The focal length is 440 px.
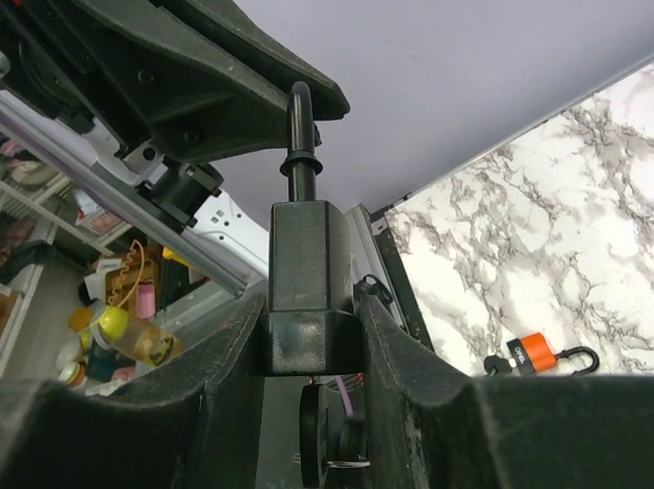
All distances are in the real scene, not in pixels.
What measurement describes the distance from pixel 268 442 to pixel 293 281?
615 millimetres

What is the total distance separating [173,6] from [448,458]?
0.17 metres

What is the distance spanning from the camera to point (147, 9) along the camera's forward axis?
0.15 meters

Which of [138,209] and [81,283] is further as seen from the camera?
[81,283]

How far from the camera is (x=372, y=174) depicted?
79.2 cm

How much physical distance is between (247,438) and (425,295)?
1.877 feet

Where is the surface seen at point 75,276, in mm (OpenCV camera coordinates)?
(-1487, 189, 2602)

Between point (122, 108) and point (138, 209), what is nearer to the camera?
point (122, 108)

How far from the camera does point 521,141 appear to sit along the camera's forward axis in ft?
2.35

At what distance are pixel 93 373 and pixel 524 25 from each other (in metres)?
2.26

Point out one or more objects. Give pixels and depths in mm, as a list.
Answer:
- black padlock (306,253): 125 mm
- key (311,438): 118 mm

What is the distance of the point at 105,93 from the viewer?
0.19 meters

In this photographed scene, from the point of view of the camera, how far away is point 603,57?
27.58 inches

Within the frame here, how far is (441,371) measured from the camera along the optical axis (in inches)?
3.15

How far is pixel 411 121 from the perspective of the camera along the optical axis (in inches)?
28.58

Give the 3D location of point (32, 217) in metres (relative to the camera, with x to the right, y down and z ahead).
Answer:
(-1.675, -0.156, 2.506)

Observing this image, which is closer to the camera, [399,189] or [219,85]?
[219,85]

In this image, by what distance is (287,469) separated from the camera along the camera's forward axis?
616 millimetres
